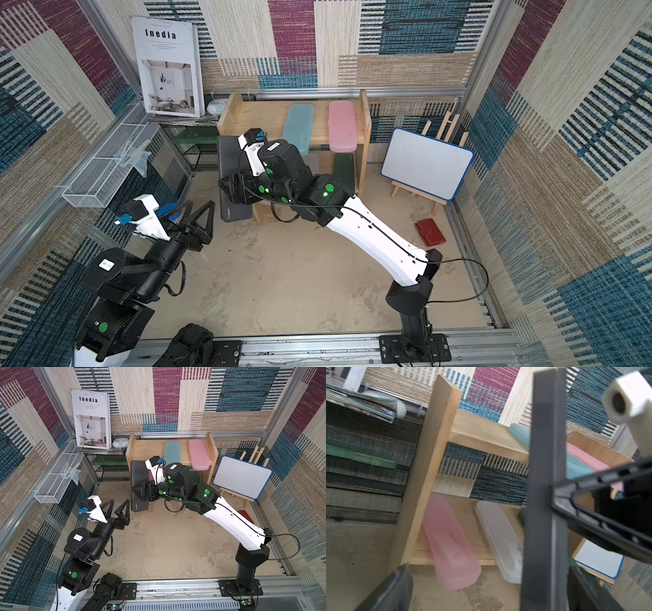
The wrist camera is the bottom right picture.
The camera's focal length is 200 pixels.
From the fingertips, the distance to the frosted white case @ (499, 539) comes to 355 mm.
